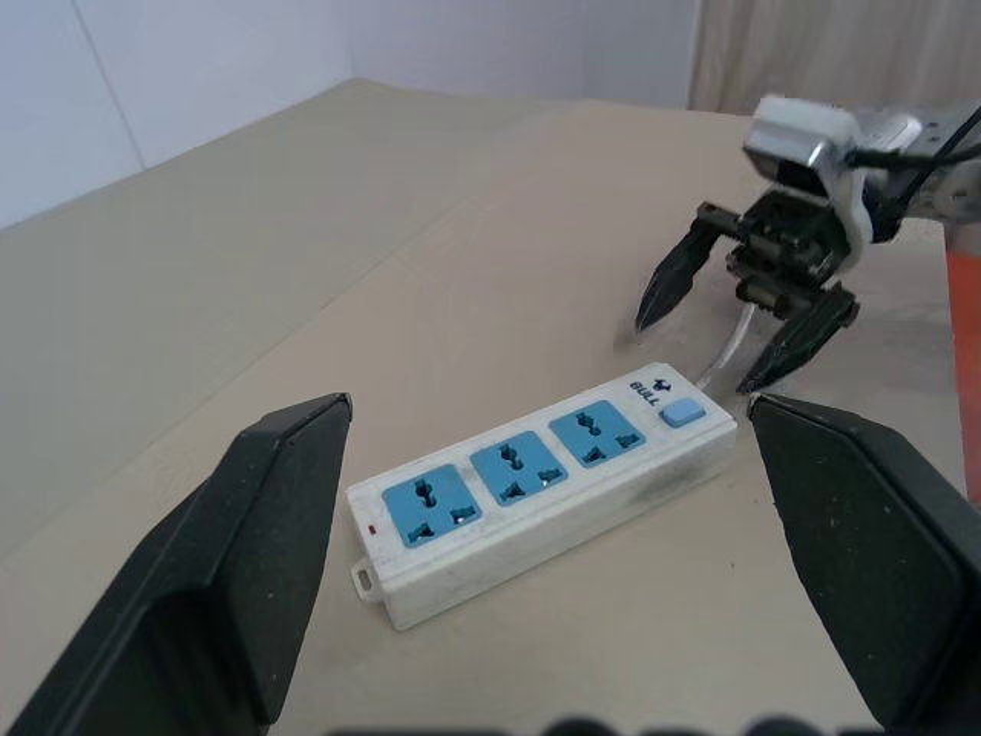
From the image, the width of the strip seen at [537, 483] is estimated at 2.5 inches.
